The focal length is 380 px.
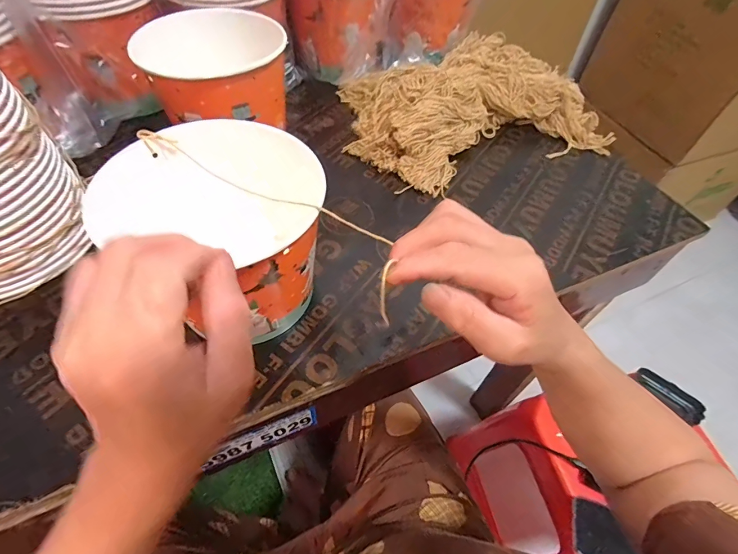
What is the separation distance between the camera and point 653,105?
1.079 m

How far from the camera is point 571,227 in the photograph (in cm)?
45.1

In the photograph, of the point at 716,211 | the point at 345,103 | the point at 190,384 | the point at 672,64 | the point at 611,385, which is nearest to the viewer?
the point at 190,384

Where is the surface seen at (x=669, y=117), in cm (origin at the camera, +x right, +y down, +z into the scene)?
(84.2, -44.5, 105.1)

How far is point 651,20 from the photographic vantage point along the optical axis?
96.6cm

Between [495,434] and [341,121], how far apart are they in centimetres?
90.1

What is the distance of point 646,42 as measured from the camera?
1008 millimetres

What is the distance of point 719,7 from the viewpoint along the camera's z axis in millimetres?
829

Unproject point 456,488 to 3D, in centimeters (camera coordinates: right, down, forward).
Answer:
(11.8, 28.4, 50.4)

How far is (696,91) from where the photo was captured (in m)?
0.978

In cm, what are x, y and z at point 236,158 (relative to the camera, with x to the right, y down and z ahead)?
(-10.9, -9.7, 30.7)

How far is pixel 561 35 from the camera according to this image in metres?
1.261

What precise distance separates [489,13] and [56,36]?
4.600ft

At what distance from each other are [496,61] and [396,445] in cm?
59.6

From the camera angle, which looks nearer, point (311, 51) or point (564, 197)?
point (564, 197)

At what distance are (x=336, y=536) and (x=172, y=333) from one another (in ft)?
1.621

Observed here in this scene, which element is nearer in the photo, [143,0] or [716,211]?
[143,0]

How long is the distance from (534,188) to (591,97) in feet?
3.250

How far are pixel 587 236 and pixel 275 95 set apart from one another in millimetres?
400

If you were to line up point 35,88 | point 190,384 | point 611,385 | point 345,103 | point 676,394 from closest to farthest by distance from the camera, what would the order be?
point 190,384 → point 611,385 → point 35,88 → point 345,103 → point 676,394

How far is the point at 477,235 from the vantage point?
0.225 metres

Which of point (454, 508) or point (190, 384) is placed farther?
point (454, 508)

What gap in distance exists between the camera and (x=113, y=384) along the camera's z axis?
13.6cm
